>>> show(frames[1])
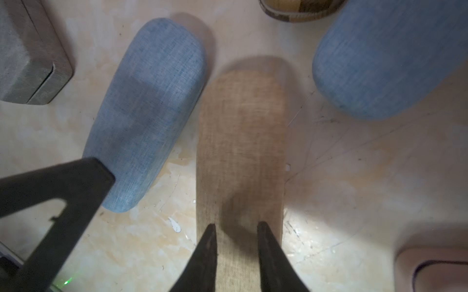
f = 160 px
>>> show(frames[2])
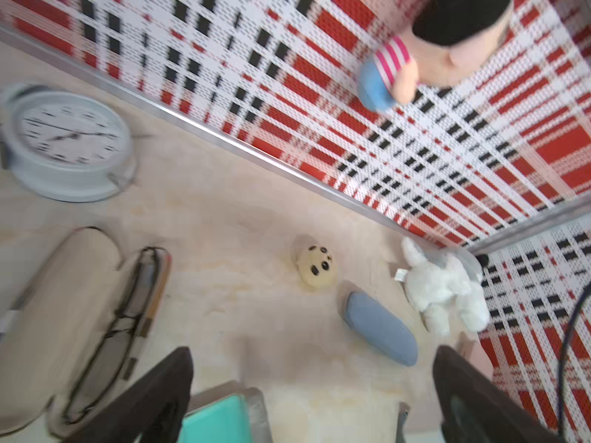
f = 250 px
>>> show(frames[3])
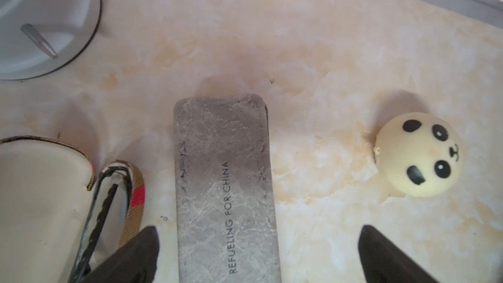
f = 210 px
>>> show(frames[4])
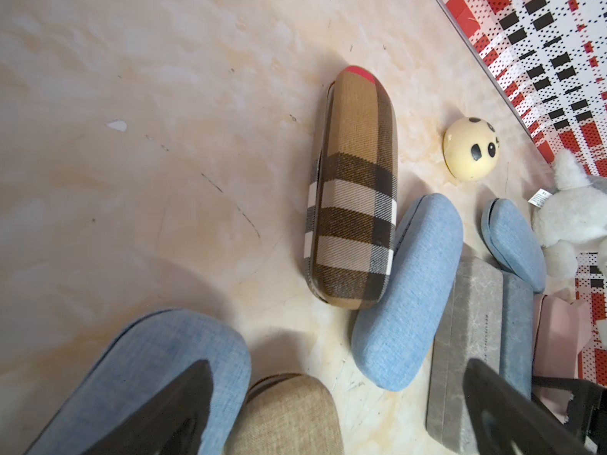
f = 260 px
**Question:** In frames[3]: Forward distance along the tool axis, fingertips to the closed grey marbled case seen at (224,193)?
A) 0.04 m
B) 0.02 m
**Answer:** A

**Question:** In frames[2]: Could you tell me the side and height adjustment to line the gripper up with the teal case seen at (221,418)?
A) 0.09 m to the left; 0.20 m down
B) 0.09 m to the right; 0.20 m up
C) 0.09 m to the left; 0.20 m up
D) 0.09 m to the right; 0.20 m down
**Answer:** A

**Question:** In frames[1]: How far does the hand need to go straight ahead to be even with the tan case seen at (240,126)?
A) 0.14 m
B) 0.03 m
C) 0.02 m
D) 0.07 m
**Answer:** B

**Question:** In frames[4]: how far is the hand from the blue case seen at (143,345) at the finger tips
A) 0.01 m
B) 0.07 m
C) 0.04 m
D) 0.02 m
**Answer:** B

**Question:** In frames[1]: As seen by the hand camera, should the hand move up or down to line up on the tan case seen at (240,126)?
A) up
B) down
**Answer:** A

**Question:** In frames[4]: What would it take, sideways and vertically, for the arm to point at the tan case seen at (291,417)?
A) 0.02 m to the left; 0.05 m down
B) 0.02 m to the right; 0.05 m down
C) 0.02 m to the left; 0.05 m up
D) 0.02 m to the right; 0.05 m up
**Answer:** A

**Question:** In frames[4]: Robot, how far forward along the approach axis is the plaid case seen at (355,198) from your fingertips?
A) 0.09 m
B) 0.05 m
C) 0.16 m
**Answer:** A

